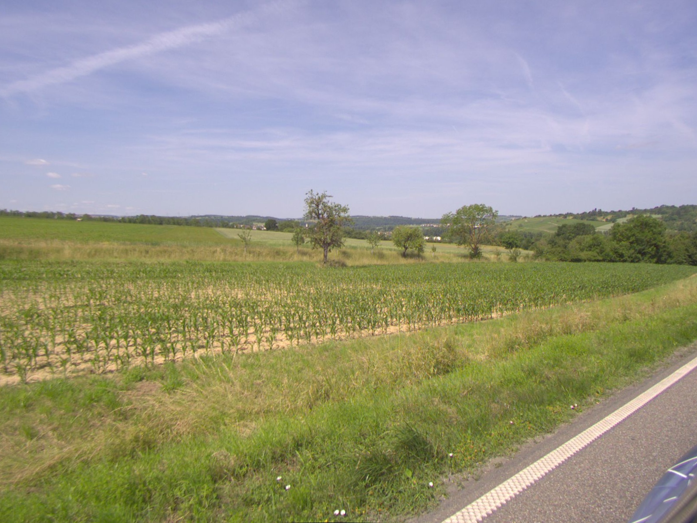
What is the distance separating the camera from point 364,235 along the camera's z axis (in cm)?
6703

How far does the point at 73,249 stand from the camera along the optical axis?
33.7m

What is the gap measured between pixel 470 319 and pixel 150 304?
32.3 ft

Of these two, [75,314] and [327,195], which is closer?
[75,314]

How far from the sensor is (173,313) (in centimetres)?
1075

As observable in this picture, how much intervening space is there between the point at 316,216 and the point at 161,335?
29.4 meters

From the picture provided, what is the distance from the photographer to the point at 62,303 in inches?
459

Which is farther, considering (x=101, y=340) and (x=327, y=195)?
(x=327, y=195)

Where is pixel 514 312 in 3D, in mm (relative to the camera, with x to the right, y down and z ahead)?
(5631, 1671, 14906)

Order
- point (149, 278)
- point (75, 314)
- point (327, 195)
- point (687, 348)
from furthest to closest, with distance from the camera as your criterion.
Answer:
point (327, 195) → point (149, 278) → point (75, 314) → point (687, 348)

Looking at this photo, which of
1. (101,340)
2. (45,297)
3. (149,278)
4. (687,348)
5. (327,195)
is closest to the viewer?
(687,348)

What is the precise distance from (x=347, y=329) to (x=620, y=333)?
5.65 m

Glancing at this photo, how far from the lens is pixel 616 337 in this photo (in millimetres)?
7993

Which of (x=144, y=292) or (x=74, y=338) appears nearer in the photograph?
(x=74, y=338)

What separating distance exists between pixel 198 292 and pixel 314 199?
72.1ft

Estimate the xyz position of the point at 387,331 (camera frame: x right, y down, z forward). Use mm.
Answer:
(1016, 1760, 11393)

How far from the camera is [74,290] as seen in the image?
15.4m

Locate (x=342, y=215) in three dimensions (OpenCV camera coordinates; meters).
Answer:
(-0.55, -3.97, 38.59)

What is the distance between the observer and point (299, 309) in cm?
1225

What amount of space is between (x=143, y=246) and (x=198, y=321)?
31.5m

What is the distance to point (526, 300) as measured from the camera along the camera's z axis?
18487 millimetres

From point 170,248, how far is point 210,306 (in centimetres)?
3224

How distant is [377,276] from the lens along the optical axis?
88.8 feet
